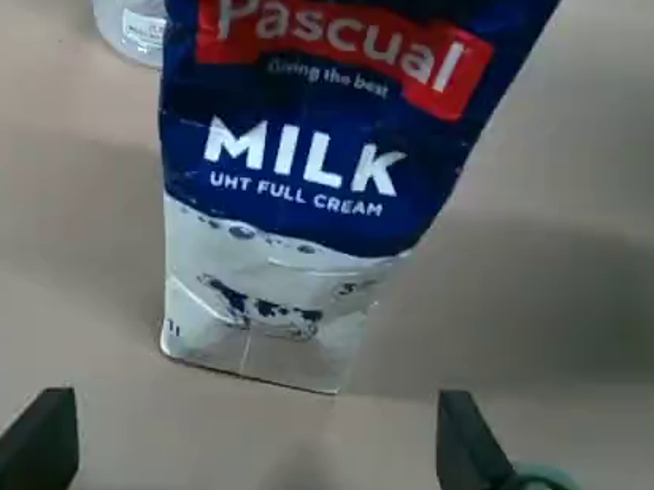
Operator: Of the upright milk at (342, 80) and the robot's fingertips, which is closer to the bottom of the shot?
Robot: The robot's fingertips.
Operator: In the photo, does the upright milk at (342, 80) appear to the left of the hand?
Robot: No.
